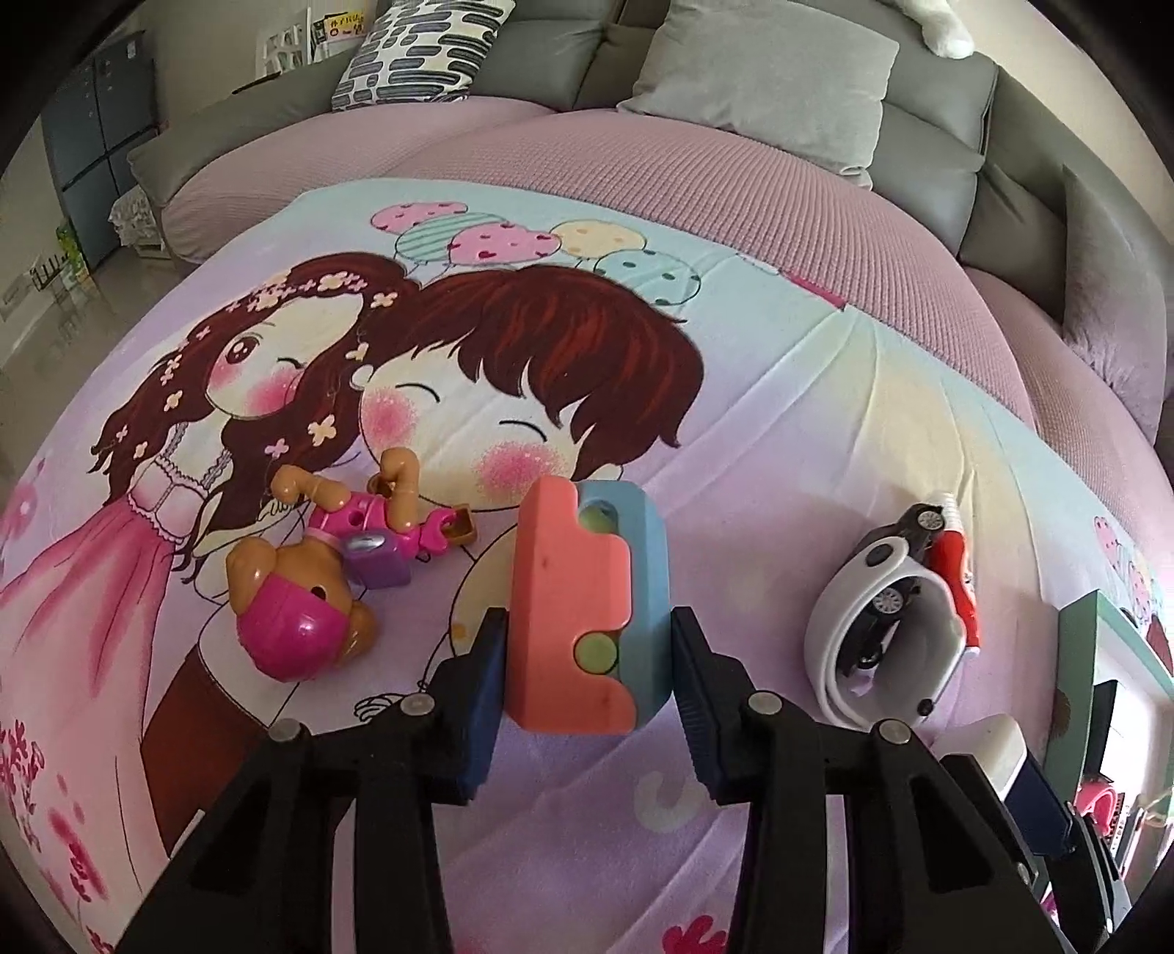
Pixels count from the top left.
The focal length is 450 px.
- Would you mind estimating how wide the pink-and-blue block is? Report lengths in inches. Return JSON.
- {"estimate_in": 1.6}
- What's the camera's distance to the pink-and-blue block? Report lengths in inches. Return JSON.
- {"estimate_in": 4.3}
